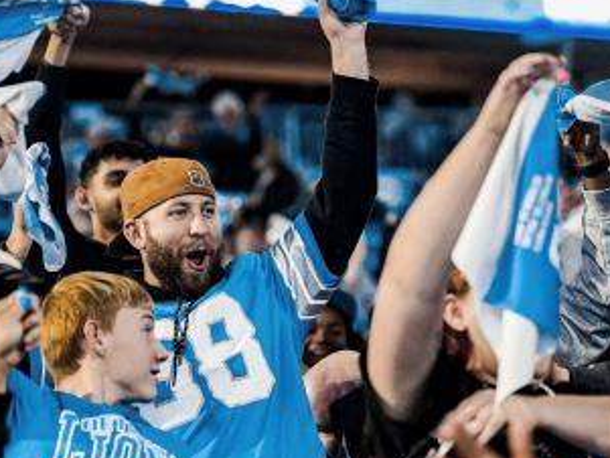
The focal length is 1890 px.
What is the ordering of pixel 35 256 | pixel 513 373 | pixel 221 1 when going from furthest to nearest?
pixel 221 1
pixel 35 256
pixel 513 373

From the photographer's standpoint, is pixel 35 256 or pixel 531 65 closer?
pixel 531 65

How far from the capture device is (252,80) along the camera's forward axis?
1036 inches

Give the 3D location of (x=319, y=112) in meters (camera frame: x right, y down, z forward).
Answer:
(0.13, -1.05, 17.06)

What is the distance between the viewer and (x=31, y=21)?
18.6 feet

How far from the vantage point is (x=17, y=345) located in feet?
12.5

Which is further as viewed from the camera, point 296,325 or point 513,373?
point 296,325

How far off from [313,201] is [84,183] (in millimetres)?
1147

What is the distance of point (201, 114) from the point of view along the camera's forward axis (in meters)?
17.1

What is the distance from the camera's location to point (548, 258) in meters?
3.68

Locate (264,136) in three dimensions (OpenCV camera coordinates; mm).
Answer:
(-335, -763, 15629)

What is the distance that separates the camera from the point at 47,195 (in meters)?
5.57

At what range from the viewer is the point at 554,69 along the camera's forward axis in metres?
3.74

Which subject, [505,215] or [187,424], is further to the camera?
[187,424]

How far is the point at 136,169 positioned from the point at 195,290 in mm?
464

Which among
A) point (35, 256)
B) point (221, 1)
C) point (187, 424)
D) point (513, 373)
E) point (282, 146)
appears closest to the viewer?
point (513, 373)

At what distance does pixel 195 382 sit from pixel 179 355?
86 millimetres

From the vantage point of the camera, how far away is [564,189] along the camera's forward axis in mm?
9233

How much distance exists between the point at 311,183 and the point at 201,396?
1037 centimetres

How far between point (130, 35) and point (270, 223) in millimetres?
13781

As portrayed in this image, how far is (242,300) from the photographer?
4.90 meters

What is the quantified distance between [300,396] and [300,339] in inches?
7.7

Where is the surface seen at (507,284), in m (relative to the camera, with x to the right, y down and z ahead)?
(0.39, 0.11, 3.61)
